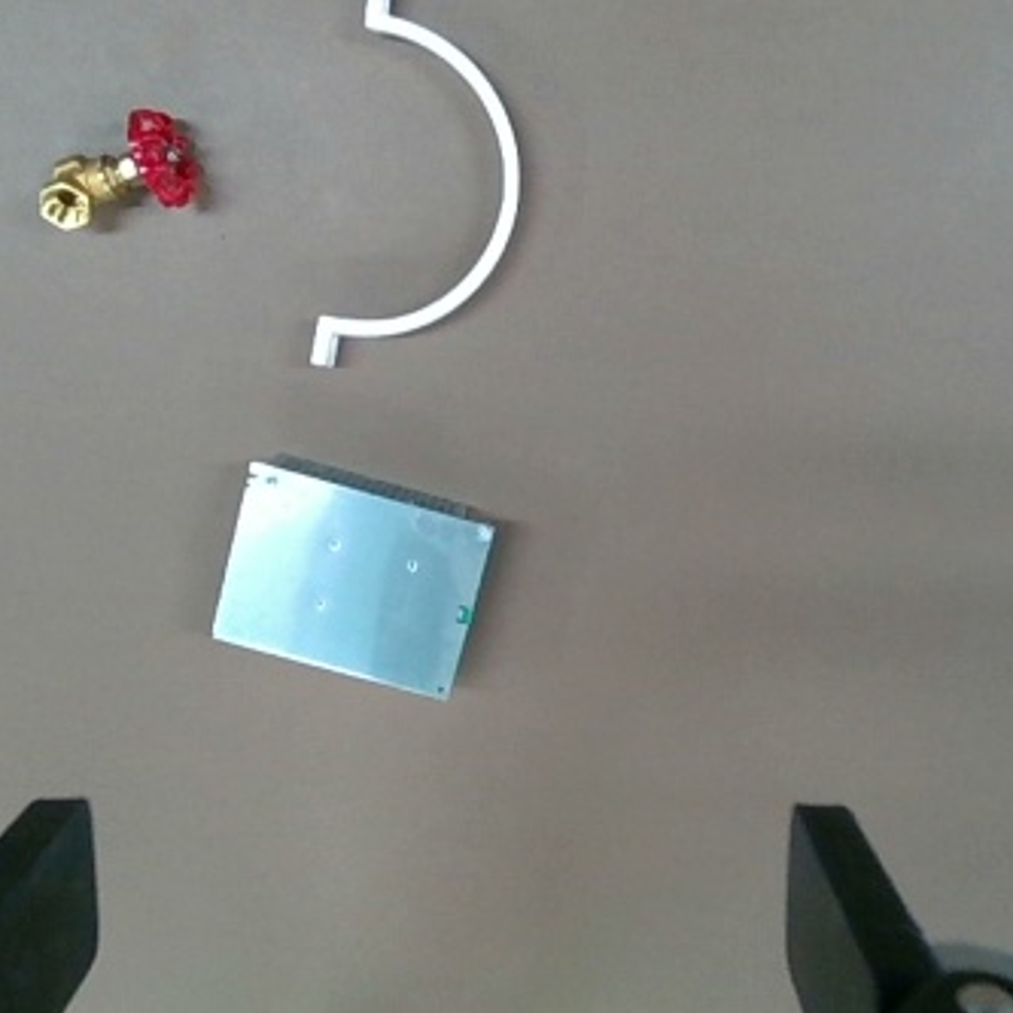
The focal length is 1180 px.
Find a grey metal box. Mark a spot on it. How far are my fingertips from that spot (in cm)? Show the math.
Where the fingertips would meet: at (440, 869), depth ≈ 16.4 cm
Grey metal box: at (354, 570), depth ≈ 61.2 cm
Forward = object depth - fingertip depth = 61.2 - 16.4 = 44.8 cm
Right of the fingertips ≈ -7.3 cm
Down from the fingertips ≈ 1.4 cm
Straight-line distance = √(forward² + right² + down²) = √(44.8² + (-7.3)² + 1.4²) = 45.4 cm
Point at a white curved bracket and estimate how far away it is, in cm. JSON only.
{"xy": [333, 327], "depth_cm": 60.9}
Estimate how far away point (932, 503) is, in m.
0.638
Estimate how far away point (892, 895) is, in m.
0.124
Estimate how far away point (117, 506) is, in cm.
65.0
